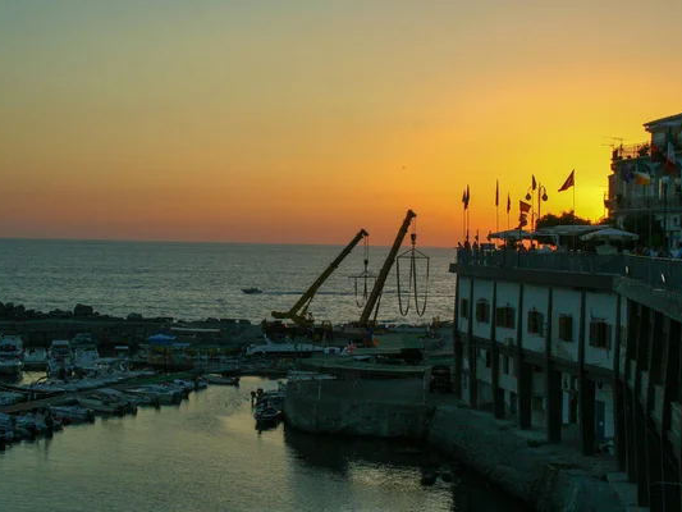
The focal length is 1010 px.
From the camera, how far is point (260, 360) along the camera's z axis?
256ft

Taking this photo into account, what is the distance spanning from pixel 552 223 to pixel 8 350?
4384 cm

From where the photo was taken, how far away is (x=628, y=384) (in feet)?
97.0

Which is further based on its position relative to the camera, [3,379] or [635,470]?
[3,379]

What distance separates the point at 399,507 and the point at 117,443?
1750 centimetres

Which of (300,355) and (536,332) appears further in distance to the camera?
(300,355)

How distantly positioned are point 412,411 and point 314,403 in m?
5.39

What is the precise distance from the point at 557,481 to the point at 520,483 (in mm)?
3205

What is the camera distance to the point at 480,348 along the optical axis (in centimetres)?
4505

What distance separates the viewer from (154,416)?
5652 cm

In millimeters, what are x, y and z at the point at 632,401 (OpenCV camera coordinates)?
(8232, 4099, 28752)

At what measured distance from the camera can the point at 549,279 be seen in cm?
3685

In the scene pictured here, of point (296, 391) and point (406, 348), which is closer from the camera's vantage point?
point (296, 391)

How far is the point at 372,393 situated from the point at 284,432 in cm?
506

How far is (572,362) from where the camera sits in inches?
1398

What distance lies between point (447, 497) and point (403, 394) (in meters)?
11.1

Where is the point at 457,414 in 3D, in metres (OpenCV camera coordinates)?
(5.01, 6.80, 43.73)

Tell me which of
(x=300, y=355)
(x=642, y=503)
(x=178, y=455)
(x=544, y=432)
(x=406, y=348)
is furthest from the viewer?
(x=300, y=355)

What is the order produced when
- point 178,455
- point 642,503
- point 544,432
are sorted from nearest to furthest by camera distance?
1. point 642,503
2. point 544,432
3. point 178,455

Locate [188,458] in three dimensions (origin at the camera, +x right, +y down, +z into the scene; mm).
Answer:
(-6794, 9049, 45195)

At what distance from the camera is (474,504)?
36.7 meters

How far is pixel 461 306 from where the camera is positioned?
1872 inches

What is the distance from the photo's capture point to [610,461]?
33088 mm
